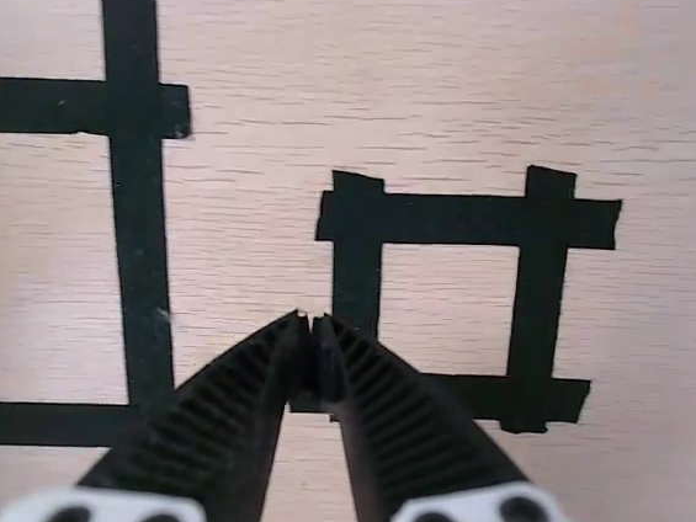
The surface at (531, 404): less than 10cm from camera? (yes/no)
No

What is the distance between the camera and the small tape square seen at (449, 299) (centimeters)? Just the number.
21.3

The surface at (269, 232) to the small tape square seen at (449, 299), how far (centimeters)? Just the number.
7.2

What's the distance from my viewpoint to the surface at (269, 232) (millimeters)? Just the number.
204

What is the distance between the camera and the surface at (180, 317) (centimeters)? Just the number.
21.1

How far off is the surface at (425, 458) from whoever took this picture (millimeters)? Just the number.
88

